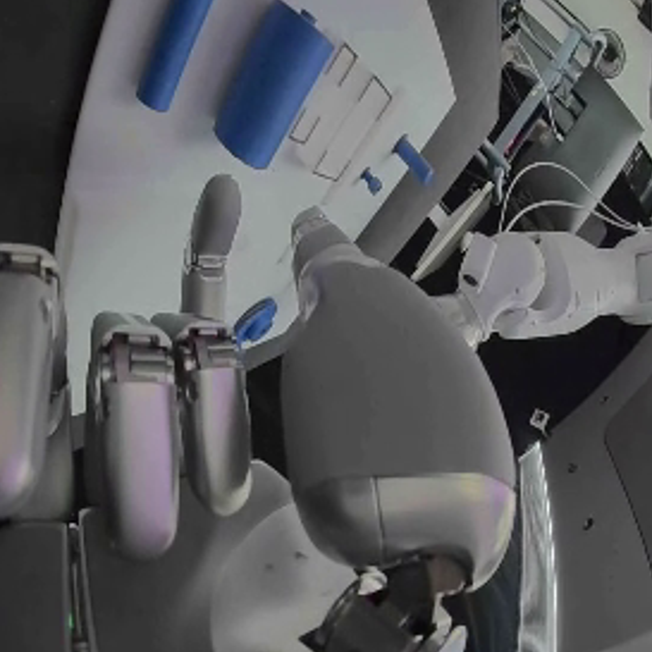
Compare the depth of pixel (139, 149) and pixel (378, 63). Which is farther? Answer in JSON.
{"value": "pixel (378, 63)"}
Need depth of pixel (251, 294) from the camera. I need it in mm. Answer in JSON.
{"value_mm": 323}
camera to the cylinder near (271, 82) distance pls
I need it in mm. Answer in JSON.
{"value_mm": 117}
